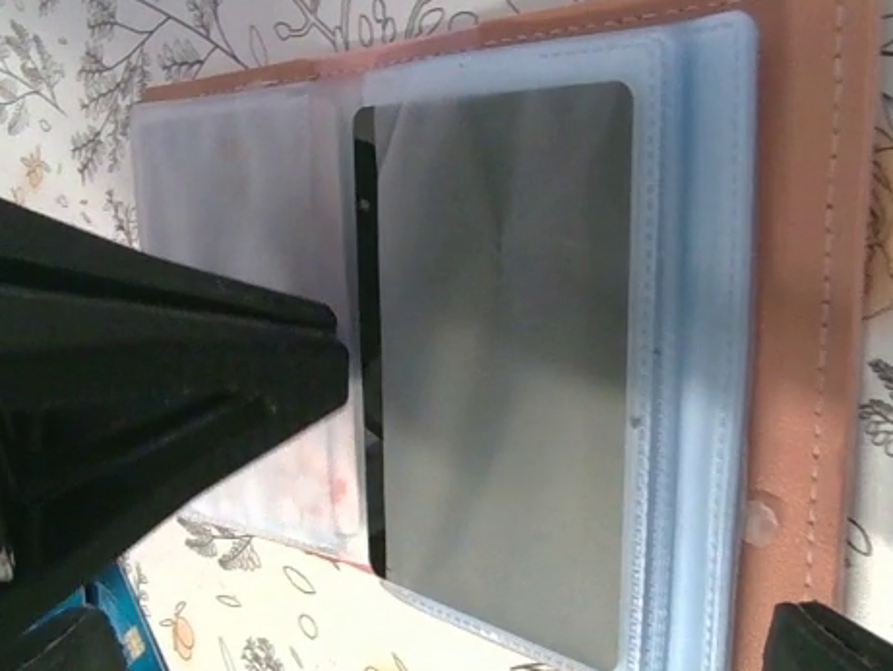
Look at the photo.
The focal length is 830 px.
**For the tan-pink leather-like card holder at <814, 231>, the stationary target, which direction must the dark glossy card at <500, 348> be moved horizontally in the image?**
right

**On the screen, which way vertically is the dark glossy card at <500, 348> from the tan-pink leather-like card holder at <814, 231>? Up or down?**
down

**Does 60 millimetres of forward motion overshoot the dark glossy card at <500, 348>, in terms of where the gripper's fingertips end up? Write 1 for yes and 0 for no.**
1

